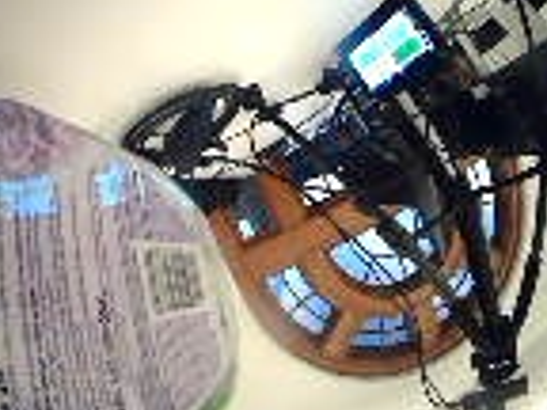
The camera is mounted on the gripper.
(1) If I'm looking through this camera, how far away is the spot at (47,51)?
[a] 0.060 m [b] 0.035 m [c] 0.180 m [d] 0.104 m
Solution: d
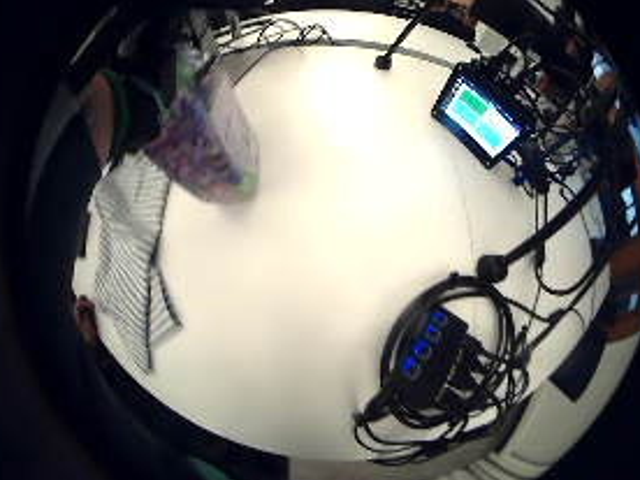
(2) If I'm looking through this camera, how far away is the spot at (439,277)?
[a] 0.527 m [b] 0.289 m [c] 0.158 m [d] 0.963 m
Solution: c
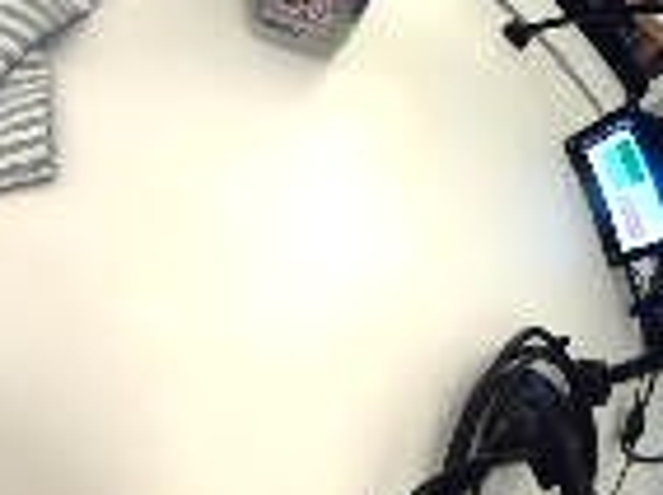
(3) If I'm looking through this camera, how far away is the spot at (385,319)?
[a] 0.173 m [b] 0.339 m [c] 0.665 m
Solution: a
